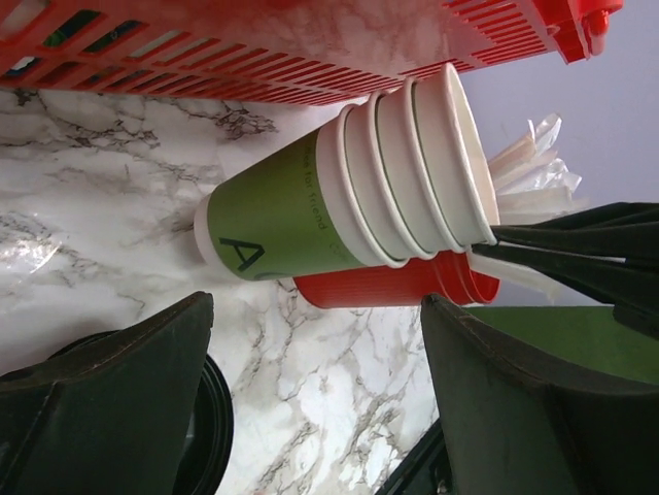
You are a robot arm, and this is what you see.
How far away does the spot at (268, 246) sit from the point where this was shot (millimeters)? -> Its depth is about 215 mm.
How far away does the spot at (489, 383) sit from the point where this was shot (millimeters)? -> Its depth is about 86 mm.
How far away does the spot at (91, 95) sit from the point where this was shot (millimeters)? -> Its depth is about 230 mm.
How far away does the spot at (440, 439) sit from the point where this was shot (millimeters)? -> Its depth is about 568 mm.
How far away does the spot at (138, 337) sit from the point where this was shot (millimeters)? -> Its depth is about 99 mm.
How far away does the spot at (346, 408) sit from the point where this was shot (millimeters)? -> Its depth is about 400 mm.
